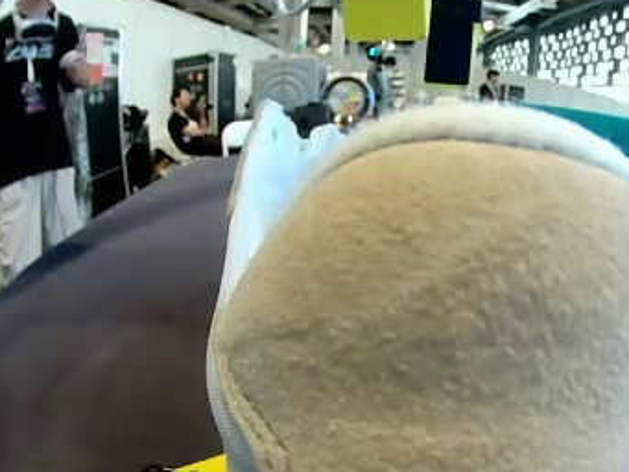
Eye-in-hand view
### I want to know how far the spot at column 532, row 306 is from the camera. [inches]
1.5 in

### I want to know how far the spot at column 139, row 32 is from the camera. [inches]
137.1 in

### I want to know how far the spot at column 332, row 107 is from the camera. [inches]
121.8 in

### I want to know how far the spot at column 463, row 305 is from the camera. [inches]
1.5 in

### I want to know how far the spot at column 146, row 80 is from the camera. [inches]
149.1 in

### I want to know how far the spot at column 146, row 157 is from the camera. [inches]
133.4 in

